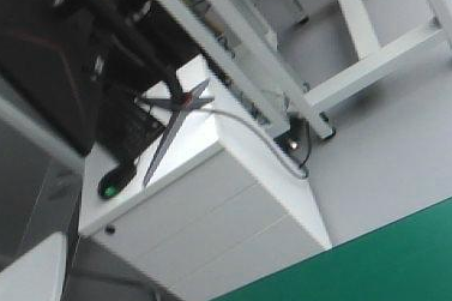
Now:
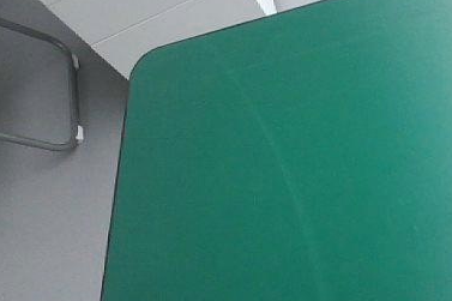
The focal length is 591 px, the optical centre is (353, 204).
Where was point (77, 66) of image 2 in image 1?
out of view
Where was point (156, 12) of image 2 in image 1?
[220, 252]
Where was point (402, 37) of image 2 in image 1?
[387, 274]
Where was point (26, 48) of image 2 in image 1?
[117, 294]
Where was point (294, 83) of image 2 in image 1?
out of view
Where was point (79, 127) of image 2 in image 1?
out of view
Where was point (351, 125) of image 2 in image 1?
out of view
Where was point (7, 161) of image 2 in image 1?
out of view
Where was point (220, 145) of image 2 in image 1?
out of view
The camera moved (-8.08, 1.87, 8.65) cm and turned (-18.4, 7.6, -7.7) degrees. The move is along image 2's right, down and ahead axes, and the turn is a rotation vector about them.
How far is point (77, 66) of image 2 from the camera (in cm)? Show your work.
Match in image 1: out of view, so can't triangulate
Estimated depth ≈ 194.4 cm
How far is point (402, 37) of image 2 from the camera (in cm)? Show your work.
Match in image 1: (387, 274)
Lens distortion: small
Corrected for the turn = (387, 274) rotated by (18.4, -7.6, 7.7) degrees = (311, 81)
Shift in x = 311 - 402 = -91 px
Pixels from centre = 311 - 353 = -42 px
Depth = (focal length * move right - pixels from centre * move ahead) / shift = (591 * (-8.08) - (-42) * 8.65) / (-91) = (-4775.28 - (-363.3)) / (-91) = -4411.98 / (-91) = 48.5 cm
